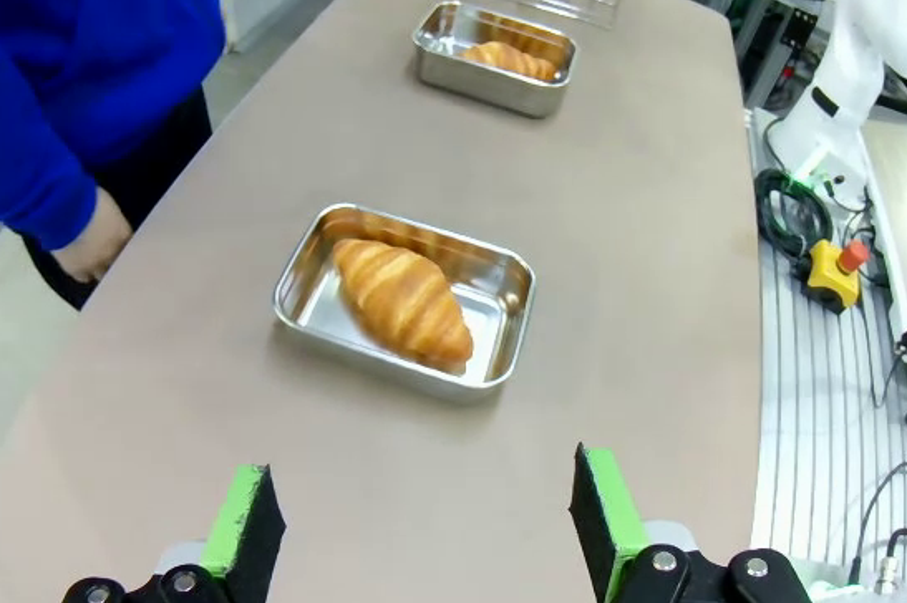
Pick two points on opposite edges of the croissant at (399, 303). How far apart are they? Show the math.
Real span ≈ 7.3 cm
Opposite edges: (363, 321), (446, 280)
Apparent span = √((446 − 363)² + (321 − 280)²) = 93 px
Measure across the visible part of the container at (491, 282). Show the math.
Real span ≈ 12.4 cm
Opposite edges: (380, 371), (429, 227)
Apparent span = √((429 − 380)² + (371 − 227)²) = 152 px
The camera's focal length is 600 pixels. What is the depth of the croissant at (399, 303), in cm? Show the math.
Depth = focal length × real span ÷ apparent span = 600 × 7.3 ÷ 93 = 47.1 cm
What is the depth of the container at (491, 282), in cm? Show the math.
Depth = focal length × real span ÷ apparent span = 600 × 12.4 ÷ 152 = 48.9 cm
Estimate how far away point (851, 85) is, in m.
0.704
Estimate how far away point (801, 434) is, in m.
0.627
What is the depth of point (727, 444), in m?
0.462
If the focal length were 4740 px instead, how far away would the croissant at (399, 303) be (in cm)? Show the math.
Depth = focal length × real span ÷ apparent span = 4740 × 7.3 ÷ 93 = 372.1 cm
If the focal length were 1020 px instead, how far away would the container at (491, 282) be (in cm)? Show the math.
Depth = focal length × real span ÷ apparent span = 1020 × 12.4 ÷ 152 = 83.2 cm
